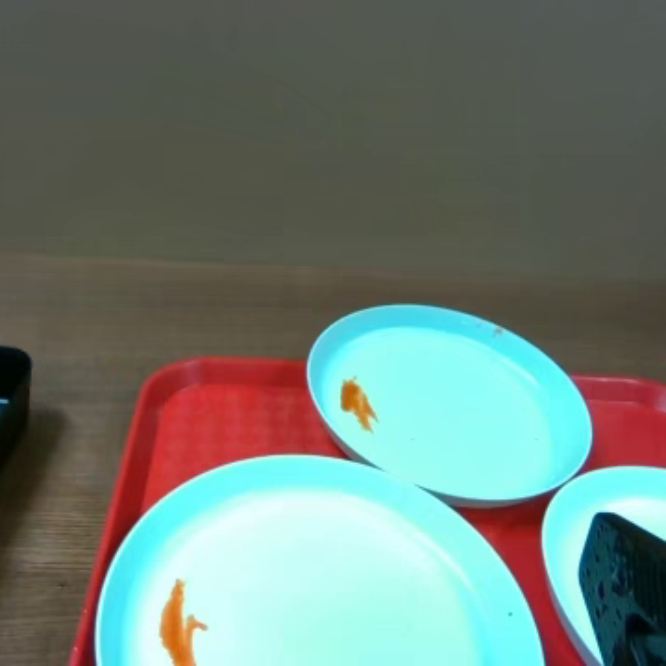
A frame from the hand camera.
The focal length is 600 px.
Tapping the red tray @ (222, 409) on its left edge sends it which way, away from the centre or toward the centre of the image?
toward the centre
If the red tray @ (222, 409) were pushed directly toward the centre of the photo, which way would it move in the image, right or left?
right
